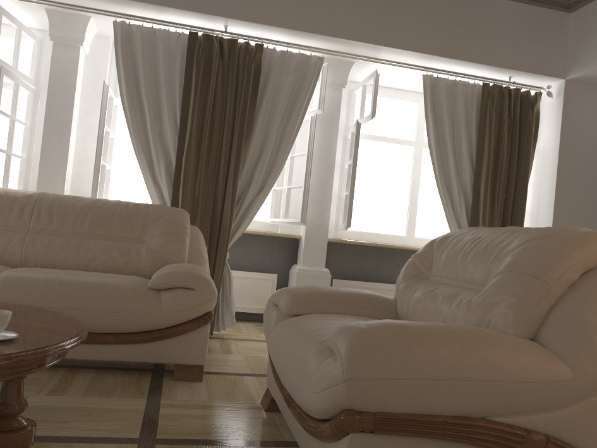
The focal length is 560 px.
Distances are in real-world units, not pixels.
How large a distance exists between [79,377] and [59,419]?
60 cm

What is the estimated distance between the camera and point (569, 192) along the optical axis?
462 centimetres

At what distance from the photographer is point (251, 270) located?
4.98 meters

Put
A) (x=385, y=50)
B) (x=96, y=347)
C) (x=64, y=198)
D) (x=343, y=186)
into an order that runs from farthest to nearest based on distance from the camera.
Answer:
(x=343, y=186)
(x=385, y=50)
(x=64, y=198)
(x=96, y=347)

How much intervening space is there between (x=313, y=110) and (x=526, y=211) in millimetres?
2102

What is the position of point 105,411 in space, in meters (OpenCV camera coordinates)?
(-0.77, 0.75, 2.25)

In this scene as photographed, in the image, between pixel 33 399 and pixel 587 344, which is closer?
pixel 587 344

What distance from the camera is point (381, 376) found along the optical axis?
1.38m

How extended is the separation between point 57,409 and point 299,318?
1.03m

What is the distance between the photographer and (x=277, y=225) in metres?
5.15

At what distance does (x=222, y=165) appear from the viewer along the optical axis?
163 inches

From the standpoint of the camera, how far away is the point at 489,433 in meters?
1.43

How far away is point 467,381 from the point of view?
4.68ft

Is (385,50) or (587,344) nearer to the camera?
(587,344)

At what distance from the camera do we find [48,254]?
10.3 feet

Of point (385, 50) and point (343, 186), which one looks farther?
point (343, 186)

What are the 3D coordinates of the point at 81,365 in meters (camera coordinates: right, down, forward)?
(-1.13, 0.74, 2.92)

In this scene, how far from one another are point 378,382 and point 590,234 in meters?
0.88

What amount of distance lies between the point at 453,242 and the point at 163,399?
4.69 feet

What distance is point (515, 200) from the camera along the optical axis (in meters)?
4.64

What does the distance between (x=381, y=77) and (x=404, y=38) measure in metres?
0.76

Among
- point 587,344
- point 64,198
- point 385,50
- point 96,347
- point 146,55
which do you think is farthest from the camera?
point 385,50

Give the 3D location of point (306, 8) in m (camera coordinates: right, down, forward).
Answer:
(0.06, -1.60, 4.17)
